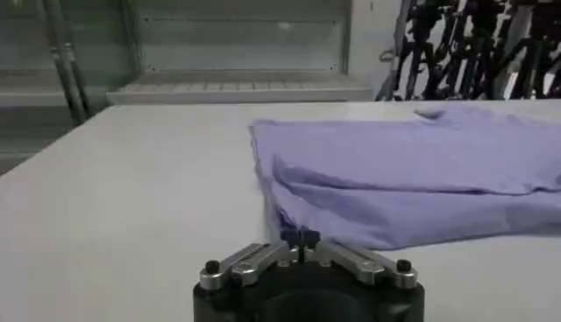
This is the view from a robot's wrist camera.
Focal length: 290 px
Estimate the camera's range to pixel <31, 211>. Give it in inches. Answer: Looks like 11 inches.
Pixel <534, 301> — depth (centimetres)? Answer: Its depth is about 20 centimetres.
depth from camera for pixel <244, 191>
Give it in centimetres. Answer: Roughly 31 centimetres.
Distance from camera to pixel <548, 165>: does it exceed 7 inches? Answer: Yes
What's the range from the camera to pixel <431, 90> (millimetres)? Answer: About 1091 millimetres from the camera.
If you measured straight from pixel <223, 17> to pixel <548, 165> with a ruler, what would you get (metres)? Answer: ~1.18 metres
